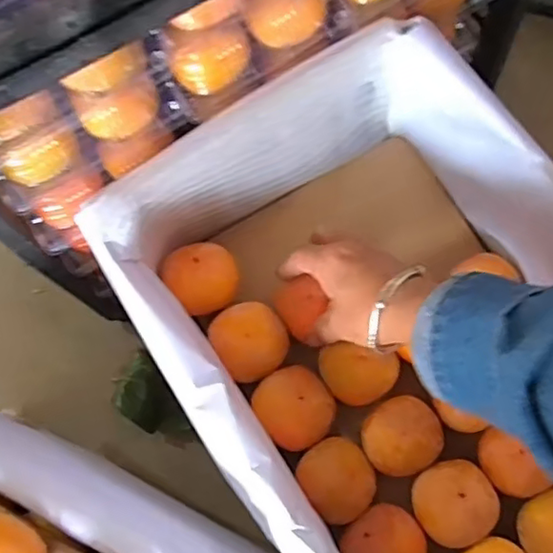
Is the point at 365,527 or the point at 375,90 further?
the point at 375,90

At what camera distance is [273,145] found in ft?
1.58

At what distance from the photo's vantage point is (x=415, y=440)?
42.9 centimetres

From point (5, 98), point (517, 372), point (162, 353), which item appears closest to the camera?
point (517, 372)

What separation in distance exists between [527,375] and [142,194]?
10.67 inches

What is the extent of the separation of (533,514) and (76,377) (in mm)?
479

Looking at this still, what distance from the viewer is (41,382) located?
65.2 cm

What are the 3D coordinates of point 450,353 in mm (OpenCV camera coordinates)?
(101, 44, 339)

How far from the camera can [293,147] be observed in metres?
0.50

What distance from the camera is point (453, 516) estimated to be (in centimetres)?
40.6

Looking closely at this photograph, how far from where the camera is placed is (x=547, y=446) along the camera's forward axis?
0.920ft

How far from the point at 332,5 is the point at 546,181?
20.3cm

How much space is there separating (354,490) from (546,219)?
0.784 ft

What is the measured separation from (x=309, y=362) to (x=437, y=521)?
16.1cm

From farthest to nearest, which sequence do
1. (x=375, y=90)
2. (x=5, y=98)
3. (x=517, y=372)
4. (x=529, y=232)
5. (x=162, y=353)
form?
(x=375, y=90), (x=529, y=232), (x=162, y=353), (x=5, y=98), (x=517, y=372)

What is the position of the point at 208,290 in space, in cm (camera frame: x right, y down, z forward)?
(-5.3, 1.3, 48.7)

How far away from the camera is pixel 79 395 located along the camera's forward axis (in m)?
0.66

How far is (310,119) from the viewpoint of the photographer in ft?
1.59

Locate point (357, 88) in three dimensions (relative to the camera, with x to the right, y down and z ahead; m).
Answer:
(0.065, -0.144, 0.494)

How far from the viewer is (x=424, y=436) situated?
1.415ft

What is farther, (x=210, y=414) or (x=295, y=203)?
(x=295, y=203)

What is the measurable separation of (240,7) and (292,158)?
0.409ft
